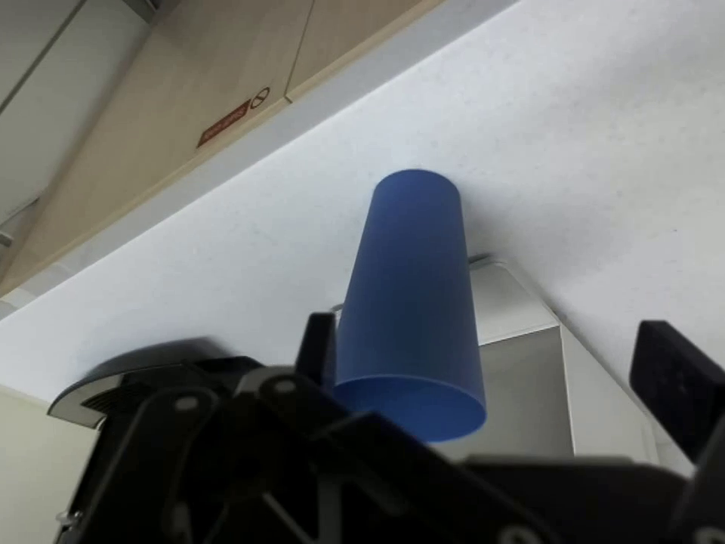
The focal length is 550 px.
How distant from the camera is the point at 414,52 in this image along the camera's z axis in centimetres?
29.6

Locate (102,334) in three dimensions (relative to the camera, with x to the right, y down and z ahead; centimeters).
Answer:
(-27.0, 6.5, 58.6)

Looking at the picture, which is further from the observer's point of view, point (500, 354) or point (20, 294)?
point (20, 294)

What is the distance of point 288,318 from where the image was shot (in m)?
0.517

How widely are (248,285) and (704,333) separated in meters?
0.393

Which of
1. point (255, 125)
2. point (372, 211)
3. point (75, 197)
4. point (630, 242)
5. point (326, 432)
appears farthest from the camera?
point (75, 197)

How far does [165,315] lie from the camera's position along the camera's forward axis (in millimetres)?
538

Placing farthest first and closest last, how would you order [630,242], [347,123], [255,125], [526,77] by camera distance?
[255,125] > [630,242] > [347,123] > [526,77]

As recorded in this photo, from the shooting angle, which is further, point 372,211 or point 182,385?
point 182,385

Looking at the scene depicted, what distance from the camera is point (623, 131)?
30.8cm

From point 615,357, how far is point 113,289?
0.467 meters

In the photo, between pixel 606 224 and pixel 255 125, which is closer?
pixel 606 224

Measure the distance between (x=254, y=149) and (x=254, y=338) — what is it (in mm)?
234

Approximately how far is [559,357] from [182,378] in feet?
1.167

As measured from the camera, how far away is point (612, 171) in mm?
331

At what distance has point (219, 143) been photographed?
1.545ft

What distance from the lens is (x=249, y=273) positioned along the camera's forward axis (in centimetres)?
46.3

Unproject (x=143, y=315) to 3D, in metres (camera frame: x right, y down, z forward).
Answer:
(-0.211, 0.042, 0.543)

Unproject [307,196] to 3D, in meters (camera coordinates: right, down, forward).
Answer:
(-0.037, -0.051, 0.380)

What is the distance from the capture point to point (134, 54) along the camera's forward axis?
1.089m

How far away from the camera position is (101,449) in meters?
0.650

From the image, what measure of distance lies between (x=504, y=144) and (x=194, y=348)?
1.313 feet

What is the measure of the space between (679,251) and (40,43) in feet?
3.308
